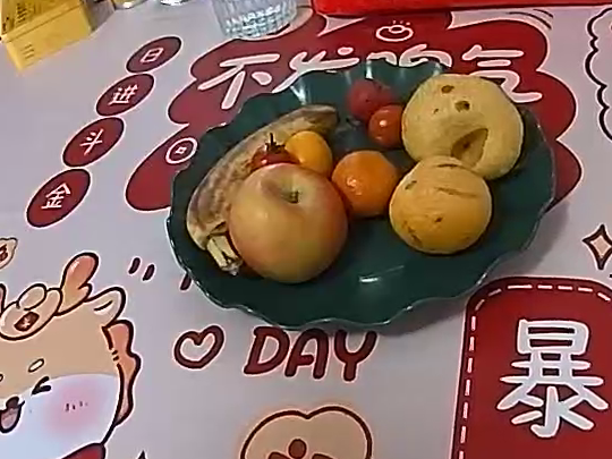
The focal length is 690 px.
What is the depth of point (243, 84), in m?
0.54
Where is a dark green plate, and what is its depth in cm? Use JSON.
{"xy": [498, 249], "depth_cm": 36.9}
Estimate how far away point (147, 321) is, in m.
0.40
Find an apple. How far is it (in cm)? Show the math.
Pixel: (288, 223)
Edges: (275, 166), (301, 283)
Apparent span = √((301 − 275)² + (283 − 166)²) = 120 px
Real span ≈ 6.5 cm
Distance from the camera = focal length × real span / apparent span = 690 × 6.5 / 120 = 37.4 cm
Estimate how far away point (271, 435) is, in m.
0.34
